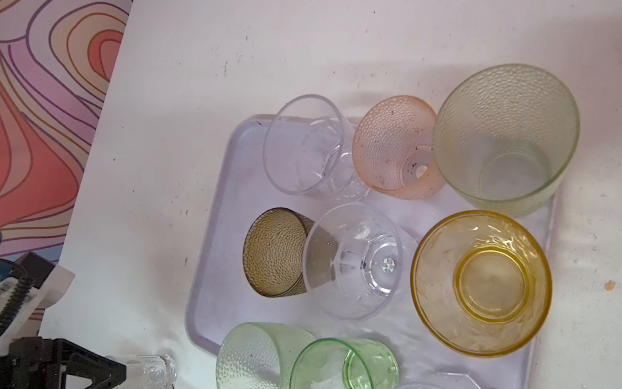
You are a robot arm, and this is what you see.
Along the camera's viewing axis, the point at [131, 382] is 45 centimetres out.
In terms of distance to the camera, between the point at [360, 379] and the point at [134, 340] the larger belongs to the point at [134, 340].
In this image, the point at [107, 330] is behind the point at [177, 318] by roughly 8 centimetres.
